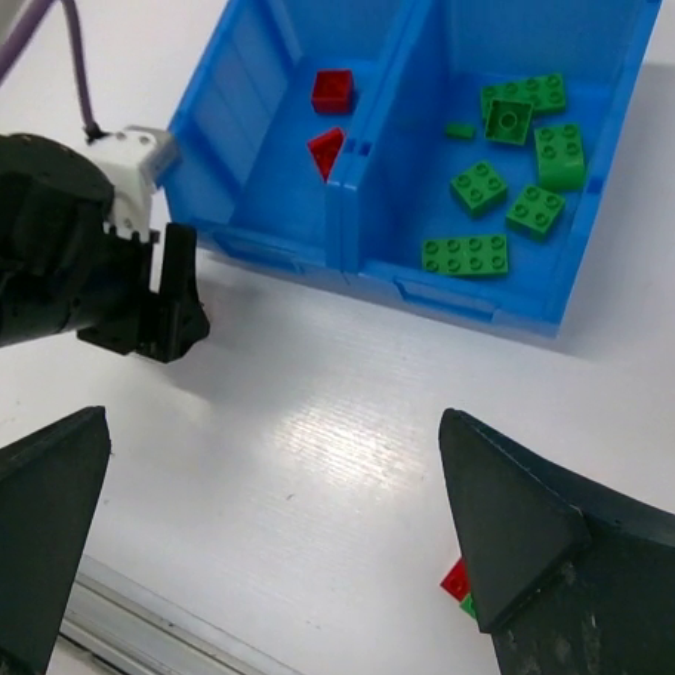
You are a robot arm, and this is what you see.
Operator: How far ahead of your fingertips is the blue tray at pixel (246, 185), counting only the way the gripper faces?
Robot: 0.374 m in the pointing direction.
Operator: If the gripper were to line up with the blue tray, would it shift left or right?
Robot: The blue tray? left.
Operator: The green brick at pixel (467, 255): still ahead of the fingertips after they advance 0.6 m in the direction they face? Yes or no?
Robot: no
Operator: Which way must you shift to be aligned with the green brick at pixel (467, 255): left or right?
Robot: From what I can see, right.
